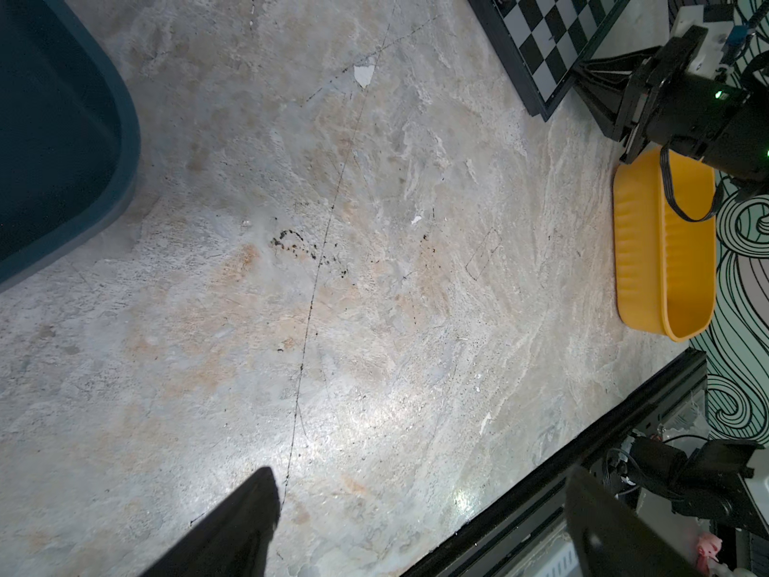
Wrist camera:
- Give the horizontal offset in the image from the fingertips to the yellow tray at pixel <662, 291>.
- Right 29.9 centimetres.
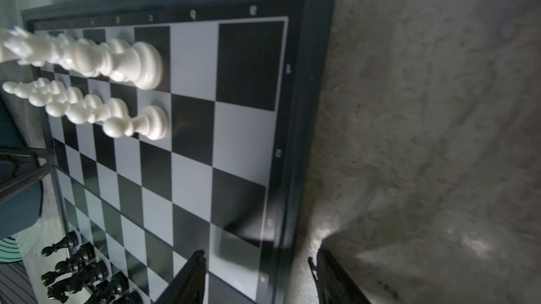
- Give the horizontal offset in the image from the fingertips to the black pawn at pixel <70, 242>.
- Left 21.0 centimetres.
